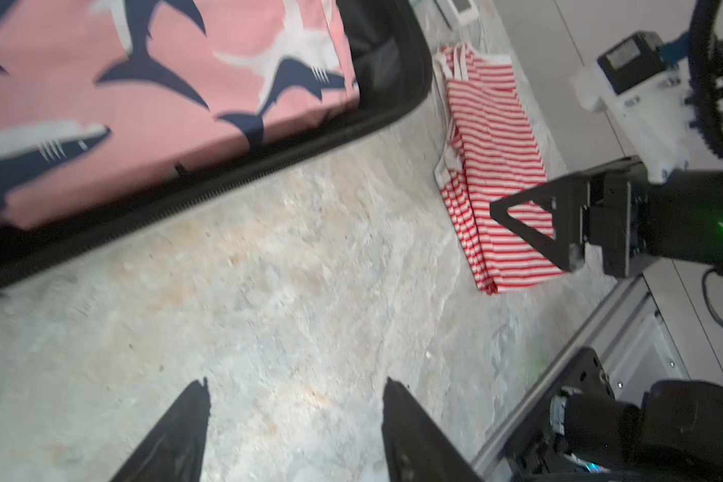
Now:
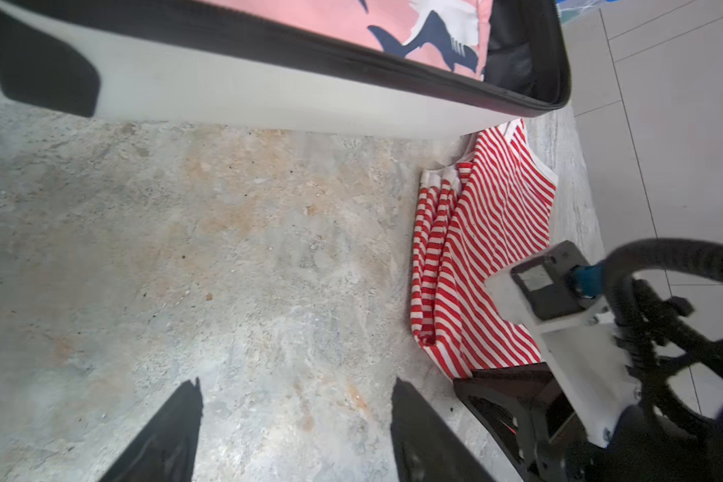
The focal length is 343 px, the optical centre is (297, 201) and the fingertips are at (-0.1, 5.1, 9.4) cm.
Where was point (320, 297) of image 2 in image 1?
[261, 327]
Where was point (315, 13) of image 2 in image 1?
[158, 136]
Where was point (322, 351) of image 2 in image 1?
[273, 370]
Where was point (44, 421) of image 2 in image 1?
out of view
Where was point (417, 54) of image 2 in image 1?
[275, 112]
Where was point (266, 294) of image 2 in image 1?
[211, 345]
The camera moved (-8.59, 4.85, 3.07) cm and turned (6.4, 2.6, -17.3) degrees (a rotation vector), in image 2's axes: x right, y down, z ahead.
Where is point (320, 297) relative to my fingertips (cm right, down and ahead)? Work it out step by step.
Match in image 1: (261, 327)
Lens distortion: small
Corrected for the turn = (261, 327) rotated by (-6.4, -2.6, 17.3) degrees = (199, 353)
Disparity in x = 199 − 320 = -121 px
Pixels from centre = 199 − 297 = -98 px
Depth = (focal length × move right − pixels from centre × move ahead) ÷ disparity = (343 × (-8.59) − (-98) × 3.07) ÷ (-121) = (-2946.37 − (-300.86)) ÷ (-121) = -2645.51 ÷ (-121) = 21.9 cm
Right of the camera ≈ 1.5 cm
Down from the camera ≈ 5.7 cm
Offset = (right, down, depth) − fingertips = (1.5, 5.7, 21.9) − (-0.1, 5.1, 9.4) = (1.6, 0.6, 12.5) cm
Between the fingers? no
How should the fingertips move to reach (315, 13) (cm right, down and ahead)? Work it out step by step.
Match in image 1: (158, 136)
Lens distortion: small
Corrected for the turn = (158, 136) rotated by (-6.4, -2.6, 17.3) degrees = (163, 133)
Disparity in x = 163 − 315 = -152 px
Pixels from centre = 163 − 297 = -134 px
Depth = (focal length × move right − pixels from centre × move ahead) ÷ disparity = (343 × (-8.59) − (-134) × 3.07) ÷ (-152) = (-2946.37 − (-411.38)) ÷ (-152) = -2534.99 ÷ (-152) = 16.7 cm
Right of the camera ≈ 0.9 cm
Down from the camera ≈ -8.6 cm
Offset = (right, down, depth) − fingertips = (0.9, -8.6, 16.7) − (-0.1, 5.1, 9.4) = (1.0, -13.7, 7.3) cm
Between the fingers? no
